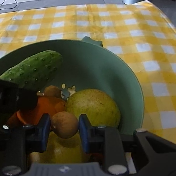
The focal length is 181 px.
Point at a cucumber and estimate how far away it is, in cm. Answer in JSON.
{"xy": [34, 70], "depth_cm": 17.8}
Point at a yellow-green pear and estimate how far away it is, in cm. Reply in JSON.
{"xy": [93, 107], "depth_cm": 19.3}
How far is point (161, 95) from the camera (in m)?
0.26
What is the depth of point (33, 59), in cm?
18.7
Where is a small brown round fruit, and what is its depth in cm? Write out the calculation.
Location: (65, 124)
Edges: (64, 111), (65, 138)
Apparent span = sqrt((65 - 64)^2 + (138 - 111)^2) = 27 px
Real span ≈ 2.2 cm
Distance = focal length * real span / apparent span = 181 * 2.2 / 27 = 14.7 cm
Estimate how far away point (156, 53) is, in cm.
33.3
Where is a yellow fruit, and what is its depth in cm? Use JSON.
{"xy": [65, 150], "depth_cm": 15.6}
